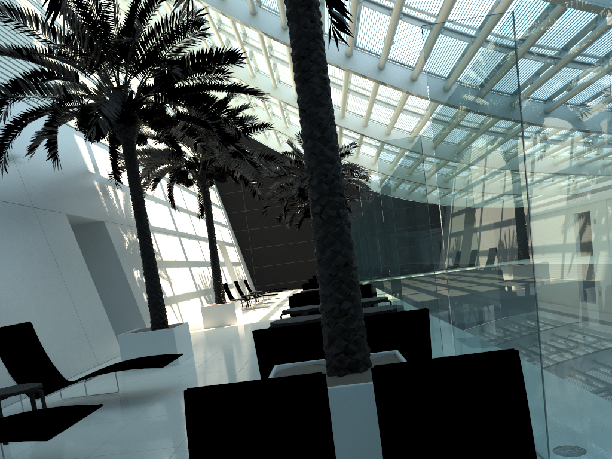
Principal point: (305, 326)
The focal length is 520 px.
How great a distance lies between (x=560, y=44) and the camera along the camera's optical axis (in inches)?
95.0

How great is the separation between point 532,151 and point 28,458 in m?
4.76

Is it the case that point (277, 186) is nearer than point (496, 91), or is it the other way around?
point (496, 91)

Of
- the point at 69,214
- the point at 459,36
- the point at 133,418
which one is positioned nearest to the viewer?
the point at 459,36

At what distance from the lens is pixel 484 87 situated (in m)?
2.95

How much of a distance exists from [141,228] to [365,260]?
4794 millimetres

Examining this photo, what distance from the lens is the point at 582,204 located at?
2402 millimetres

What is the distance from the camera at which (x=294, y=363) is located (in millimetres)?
4179

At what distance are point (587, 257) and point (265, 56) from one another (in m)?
17.5

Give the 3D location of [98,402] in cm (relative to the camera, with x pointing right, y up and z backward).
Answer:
(-271, -99, -682)

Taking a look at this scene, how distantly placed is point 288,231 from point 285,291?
13.6 feet

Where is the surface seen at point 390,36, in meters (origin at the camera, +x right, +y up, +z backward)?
(2.00, 6.88, -12.34)

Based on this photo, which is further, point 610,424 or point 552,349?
point 552,349

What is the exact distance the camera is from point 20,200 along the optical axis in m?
9.67

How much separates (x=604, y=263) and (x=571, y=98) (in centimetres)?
78

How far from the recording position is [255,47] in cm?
1753

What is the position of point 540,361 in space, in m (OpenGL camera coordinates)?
(1.41, -0.21, -3.13)

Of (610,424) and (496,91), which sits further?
(496,91)

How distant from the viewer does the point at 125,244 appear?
1410cm

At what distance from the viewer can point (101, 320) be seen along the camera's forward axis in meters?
11.2

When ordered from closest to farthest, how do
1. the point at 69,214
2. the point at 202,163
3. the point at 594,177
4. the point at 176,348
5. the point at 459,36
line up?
the point at 594,177
the point at 459,36
the point at 176,348
the point at 69,214
the point at 202,163

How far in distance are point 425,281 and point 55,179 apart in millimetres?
9161

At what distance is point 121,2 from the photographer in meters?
20.3
